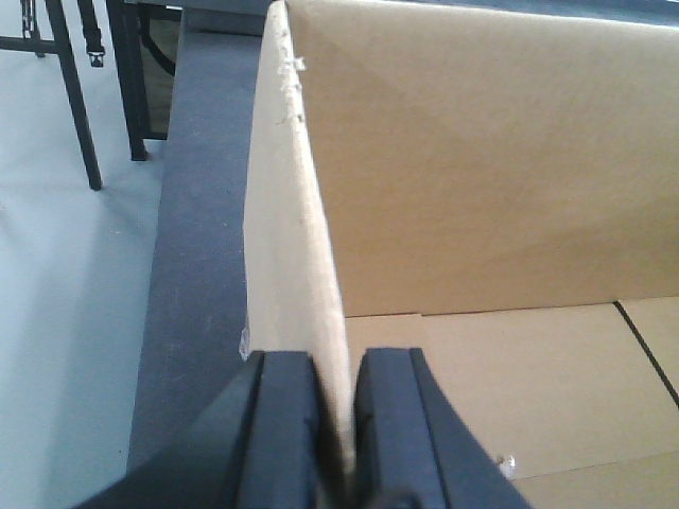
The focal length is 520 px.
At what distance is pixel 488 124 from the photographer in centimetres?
25.7

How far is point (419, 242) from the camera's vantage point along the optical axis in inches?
12.81

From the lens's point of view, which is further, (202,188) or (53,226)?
(53,226)

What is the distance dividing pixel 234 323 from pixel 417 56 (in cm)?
30.7

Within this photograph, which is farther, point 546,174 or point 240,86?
point 240,86

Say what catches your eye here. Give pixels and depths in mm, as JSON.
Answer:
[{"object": "pale floor", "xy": [64, 319], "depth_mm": 1409}]

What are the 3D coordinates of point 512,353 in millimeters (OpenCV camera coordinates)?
(139, 92, 392)

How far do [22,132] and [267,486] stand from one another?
2.099 m

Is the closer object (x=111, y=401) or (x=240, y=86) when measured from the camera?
(x=240, y=86)

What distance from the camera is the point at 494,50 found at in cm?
22.1

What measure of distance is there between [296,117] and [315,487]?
0.088 metres

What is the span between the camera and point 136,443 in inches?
14.89

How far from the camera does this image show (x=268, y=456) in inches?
2.84

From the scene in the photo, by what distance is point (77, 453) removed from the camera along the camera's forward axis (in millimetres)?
1172

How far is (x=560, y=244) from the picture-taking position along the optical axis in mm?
353

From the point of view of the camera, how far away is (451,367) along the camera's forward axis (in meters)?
0.378

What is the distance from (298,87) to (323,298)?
0.068 metres

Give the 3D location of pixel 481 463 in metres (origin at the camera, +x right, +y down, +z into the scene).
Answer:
(0.021, 0.032, 0.071)
